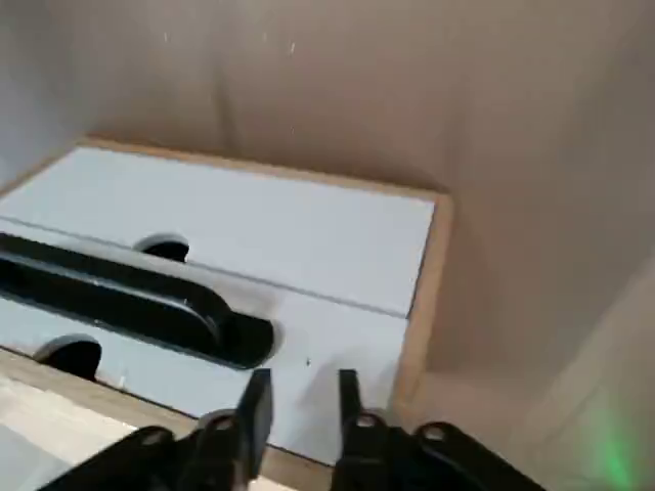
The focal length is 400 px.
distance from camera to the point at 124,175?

Maybe 32.5cm.

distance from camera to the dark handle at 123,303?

Maybe 21.2cm.

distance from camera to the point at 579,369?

Maybe 36.6cm.

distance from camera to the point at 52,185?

Maybe 32.1cm.

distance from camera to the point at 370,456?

Maybe 8.9cm.

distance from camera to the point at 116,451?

Maybe 9.7cm.

